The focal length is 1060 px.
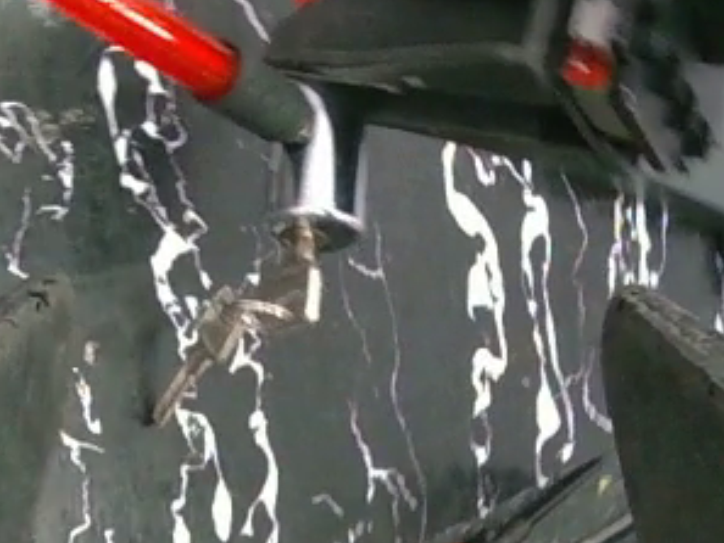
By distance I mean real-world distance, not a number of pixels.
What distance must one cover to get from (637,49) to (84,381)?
145 millimetres

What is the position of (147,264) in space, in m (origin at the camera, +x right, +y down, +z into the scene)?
(-0.053, -0.002, 0.263)

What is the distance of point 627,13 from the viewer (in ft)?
0.66

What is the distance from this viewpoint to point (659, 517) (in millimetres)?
126

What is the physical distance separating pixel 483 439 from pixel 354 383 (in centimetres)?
7.8

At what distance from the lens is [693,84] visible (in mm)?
213

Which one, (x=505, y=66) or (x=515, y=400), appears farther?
(x=515, y=400)

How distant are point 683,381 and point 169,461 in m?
0.18

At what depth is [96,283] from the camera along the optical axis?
0.823 ft

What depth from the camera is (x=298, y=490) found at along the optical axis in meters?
0.31

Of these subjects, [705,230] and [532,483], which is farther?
[705,230]

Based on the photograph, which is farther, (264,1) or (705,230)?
(705,230)

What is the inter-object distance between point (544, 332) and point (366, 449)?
11.5cm

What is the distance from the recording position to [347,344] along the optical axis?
324mm

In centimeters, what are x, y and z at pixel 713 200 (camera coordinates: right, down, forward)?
(16.6, -3.4, 49.8)

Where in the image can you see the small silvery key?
[242,312]

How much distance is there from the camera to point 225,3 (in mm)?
281

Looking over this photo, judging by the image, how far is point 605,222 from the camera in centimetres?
45.8
